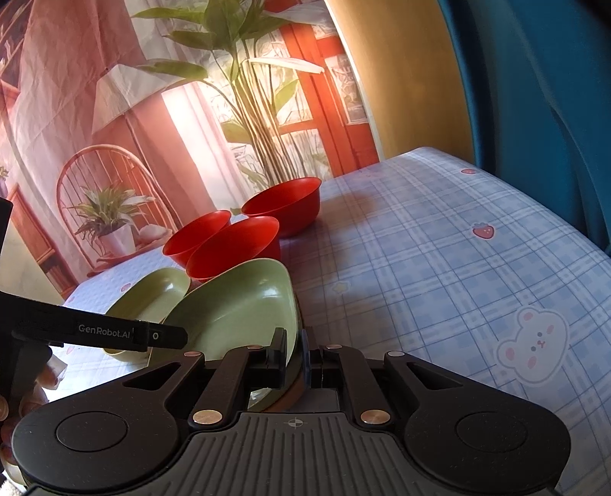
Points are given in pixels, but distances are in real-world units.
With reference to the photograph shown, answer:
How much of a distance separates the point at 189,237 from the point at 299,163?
0.285m

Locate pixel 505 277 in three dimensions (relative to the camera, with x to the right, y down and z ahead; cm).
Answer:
(17.8, 0.9, 19.1)

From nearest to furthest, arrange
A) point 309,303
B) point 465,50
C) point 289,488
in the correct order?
point 289,488
point 309,303
point 465,50

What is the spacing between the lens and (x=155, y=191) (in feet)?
2.073

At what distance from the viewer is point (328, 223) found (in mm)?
376

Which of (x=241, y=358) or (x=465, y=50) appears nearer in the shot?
(x=241, y=358)

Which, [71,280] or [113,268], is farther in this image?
[71,280]

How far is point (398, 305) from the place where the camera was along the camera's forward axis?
0.723 ft

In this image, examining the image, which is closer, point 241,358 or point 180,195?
point 241,358

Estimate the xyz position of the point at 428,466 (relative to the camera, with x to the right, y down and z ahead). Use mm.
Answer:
(25, 36, 38)

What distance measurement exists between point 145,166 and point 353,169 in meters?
0.483

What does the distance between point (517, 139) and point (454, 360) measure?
0.318 metres

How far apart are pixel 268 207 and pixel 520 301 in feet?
1.148

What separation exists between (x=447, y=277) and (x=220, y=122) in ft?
1.735

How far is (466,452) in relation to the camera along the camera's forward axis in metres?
0.039

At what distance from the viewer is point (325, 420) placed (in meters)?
0.057

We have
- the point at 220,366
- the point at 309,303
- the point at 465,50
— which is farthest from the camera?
the point at 465,50

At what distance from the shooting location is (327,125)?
1.705 ft

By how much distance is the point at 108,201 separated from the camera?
0.641 metres

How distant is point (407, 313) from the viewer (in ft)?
0.691

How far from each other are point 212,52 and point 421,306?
22.97 inches

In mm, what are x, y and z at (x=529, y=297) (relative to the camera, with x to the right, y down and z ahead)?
(185, 24, 165)

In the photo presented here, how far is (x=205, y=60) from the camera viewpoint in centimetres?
45.1
